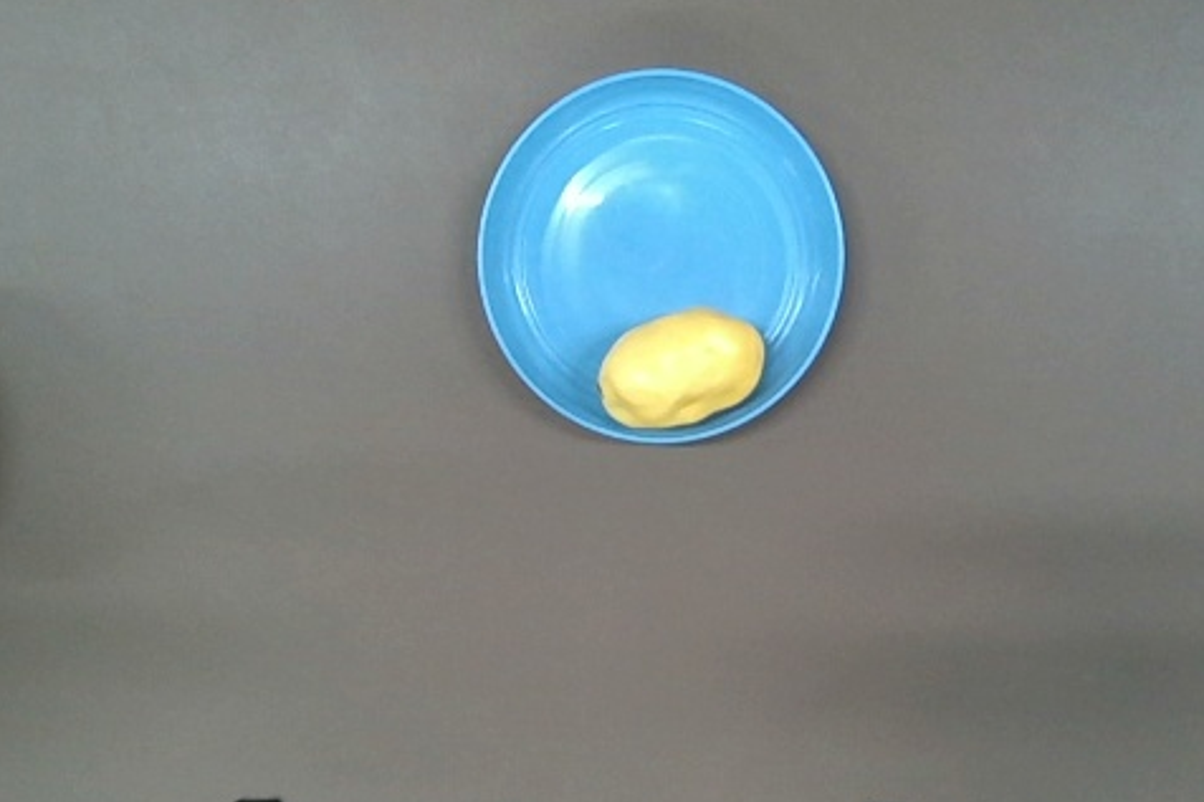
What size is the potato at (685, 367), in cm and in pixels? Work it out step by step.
Real size: about 9.0 cm
Edge pixels: (603, 395), (761, 342)
Size in the image = sqrt((761 - 603)^2 + (395 - 342)^2) = 167 px
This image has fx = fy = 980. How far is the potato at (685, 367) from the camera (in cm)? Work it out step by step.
Distance = focal length * real size / size in the image = 980 * 9.0 / 167 = 52.8 cm
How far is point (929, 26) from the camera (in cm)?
52.5
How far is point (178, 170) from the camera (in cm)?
55.8
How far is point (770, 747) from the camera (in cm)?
61.0
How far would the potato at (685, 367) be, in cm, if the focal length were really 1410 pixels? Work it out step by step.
Distance = focal length * real size / size in the image = 1410 * 9.0 / 167 = 76.0 cm
